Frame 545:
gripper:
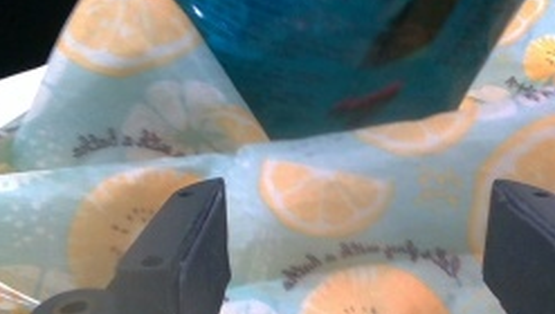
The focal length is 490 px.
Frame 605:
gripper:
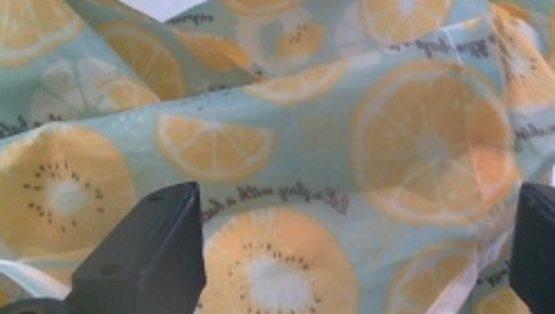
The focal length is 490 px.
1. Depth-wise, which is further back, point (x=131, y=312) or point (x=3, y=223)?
Point (x=3, y=223) is further away.
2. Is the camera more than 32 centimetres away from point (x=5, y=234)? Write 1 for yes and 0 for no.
0
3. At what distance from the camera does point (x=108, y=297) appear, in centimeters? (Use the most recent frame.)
Roughly 6.6 centimetres.
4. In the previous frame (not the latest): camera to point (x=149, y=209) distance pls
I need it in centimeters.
I'd say 13.7 centimetres.
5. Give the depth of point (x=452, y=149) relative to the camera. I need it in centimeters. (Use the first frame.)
14.5 centimetres or so.
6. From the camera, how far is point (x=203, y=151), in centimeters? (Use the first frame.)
Roughly 15.9 centimetres from the viewpoint.
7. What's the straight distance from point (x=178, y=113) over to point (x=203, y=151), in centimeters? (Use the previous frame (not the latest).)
1.4 centimetres
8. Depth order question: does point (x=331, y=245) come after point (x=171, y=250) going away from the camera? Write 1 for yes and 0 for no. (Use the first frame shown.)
1
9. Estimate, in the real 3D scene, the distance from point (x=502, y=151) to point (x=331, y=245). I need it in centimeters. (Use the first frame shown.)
It comes to 6.0 centimetres.
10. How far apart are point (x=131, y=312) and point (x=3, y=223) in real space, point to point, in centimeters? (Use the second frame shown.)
Just about 12.8 centimetres.
